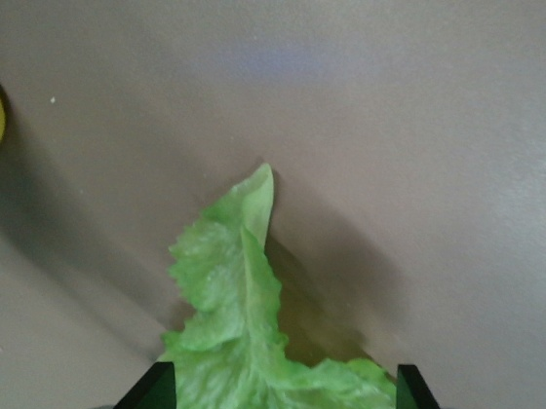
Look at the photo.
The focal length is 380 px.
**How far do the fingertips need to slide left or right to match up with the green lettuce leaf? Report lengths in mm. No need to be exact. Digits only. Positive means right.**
-18

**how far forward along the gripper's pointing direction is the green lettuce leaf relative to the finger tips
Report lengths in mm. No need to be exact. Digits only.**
17

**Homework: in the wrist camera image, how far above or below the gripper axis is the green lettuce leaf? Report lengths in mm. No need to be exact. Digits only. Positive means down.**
26

